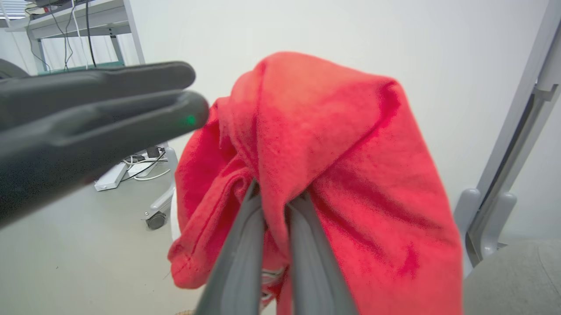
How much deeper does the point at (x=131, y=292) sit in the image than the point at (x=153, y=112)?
49.7 centimeters

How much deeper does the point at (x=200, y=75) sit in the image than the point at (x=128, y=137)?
55.6 centimeters

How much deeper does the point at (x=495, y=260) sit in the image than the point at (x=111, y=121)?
24.1 centimeters

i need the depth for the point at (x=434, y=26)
41.1 centimeters

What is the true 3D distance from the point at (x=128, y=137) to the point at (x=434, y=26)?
55.5 centimeters

